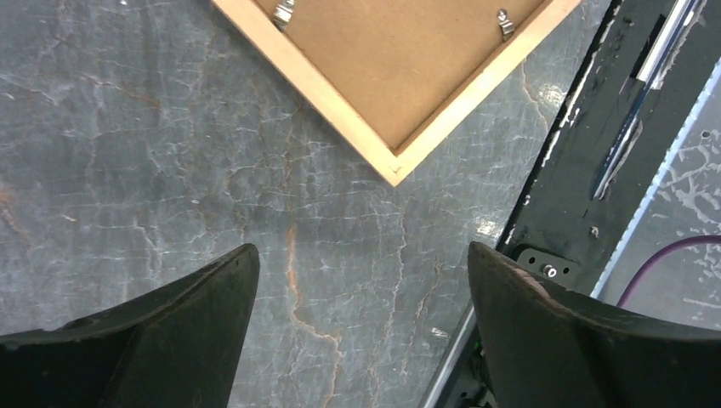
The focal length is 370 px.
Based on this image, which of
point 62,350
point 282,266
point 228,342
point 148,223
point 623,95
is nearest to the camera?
point 62,350

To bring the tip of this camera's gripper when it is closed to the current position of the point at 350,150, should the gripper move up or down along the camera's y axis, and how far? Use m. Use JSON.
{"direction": "up", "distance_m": 0.056}

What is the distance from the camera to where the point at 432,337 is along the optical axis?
1.045 ft

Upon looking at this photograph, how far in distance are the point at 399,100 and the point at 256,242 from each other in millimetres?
136

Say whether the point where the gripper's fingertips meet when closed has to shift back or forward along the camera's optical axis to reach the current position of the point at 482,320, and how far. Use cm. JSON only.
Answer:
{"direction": "back", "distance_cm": 2.1}

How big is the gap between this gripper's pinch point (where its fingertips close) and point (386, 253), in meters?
0.135

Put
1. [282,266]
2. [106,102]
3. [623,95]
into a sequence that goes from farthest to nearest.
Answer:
1. [623,95]
2. [282,266]
3. [106,102]

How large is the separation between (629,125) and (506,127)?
0.113 metres

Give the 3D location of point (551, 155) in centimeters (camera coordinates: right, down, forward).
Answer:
(14.7, -3.9, 29.1)

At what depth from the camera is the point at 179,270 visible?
9.68 inches

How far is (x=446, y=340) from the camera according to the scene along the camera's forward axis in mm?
323

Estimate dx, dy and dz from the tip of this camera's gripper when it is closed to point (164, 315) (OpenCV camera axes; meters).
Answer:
(-0.042, 0.005, -0.070)

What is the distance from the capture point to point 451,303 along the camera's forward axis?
0.312 m

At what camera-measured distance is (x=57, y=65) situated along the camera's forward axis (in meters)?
0.196

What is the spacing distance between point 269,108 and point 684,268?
1.391 feet

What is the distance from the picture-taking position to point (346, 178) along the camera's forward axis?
255 millimetres

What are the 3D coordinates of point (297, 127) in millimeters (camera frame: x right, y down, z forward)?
(-45, -50, 237)

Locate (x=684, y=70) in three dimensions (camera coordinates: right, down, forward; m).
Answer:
(0.257, -0.108, 0.294)

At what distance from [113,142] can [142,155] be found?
16 millimetres

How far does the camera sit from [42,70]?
19.5 centimetres

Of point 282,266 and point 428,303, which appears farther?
point 428,303

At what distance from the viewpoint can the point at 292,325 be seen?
0.281 metres

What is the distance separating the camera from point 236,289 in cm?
12.1

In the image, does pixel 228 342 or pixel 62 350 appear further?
pixel 228 342

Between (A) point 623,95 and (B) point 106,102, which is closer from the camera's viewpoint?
(B) point 106,102

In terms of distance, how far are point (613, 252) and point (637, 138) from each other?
10.5 centimetres

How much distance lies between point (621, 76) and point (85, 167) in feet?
1.243
